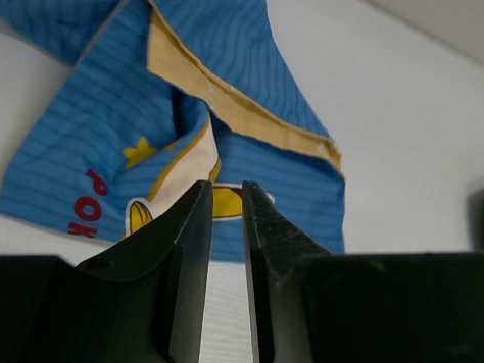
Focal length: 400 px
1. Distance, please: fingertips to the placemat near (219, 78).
approx. 18.8 cm
